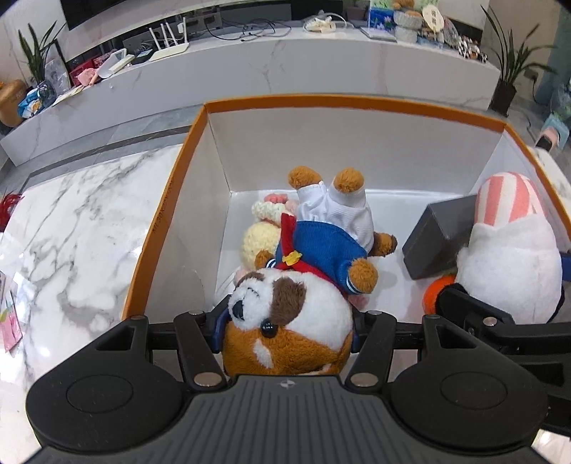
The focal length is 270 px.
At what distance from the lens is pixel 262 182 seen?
27.6 centimetres

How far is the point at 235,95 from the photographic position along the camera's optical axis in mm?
1170

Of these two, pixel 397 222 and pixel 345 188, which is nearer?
pixel 345 188

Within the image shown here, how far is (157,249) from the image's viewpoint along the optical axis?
0.14 meters

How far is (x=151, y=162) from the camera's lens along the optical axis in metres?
0.34

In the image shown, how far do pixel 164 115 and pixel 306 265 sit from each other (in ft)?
4.59

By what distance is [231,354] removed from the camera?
98 mm

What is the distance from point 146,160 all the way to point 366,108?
0.31 meters

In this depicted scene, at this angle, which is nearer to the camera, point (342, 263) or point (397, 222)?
point (342, 263)

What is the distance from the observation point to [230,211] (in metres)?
0.28

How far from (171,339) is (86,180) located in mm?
404

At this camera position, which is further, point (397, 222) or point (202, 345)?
point (397, 222)

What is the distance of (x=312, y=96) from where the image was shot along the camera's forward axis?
0.19 meters

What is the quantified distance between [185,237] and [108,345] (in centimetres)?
10.8

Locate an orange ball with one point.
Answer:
(433,293)

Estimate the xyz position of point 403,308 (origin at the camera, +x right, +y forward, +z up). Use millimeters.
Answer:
(101, 211, -61)

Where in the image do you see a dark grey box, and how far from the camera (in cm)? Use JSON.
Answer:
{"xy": [439, 235], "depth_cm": 17.0}

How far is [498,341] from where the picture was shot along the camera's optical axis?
77 millimetres

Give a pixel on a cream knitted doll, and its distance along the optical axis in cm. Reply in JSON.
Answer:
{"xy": [260, 238], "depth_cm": 17.6}

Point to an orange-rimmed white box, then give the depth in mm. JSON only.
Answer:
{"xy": [357, 101], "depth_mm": 192}

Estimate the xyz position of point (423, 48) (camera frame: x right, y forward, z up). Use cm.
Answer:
(66.7, 92.0, 92.4)

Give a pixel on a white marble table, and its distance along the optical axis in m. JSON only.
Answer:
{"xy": [71, 228], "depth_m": 0.286}
